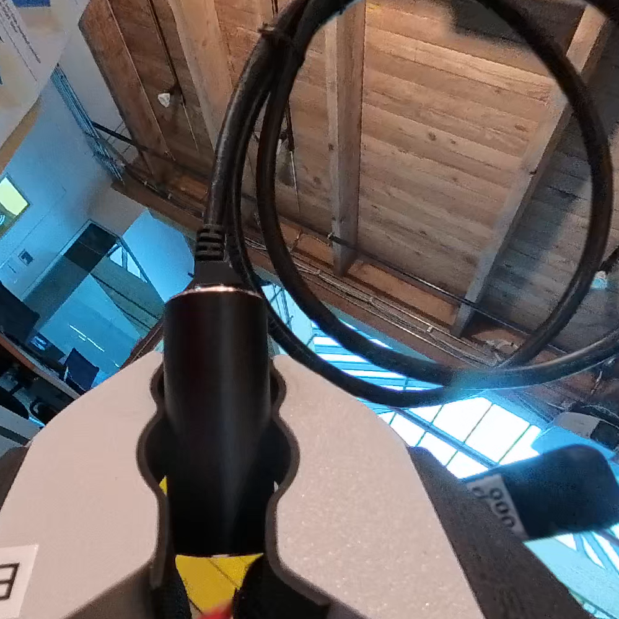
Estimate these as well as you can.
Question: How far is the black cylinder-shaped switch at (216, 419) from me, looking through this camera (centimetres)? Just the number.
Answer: 9.3

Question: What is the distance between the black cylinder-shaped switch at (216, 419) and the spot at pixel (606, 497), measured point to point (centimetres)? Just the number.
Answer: 24.9

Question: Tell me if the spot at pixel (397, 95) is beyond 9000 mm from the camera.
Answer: No

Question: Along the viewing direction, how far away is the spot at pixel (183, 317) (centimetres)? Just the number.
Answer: 9.8

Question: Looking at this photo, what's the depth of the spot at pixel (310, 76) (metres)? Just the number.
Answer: 3.919

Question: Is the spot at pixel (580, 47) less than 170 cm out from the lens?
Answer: No

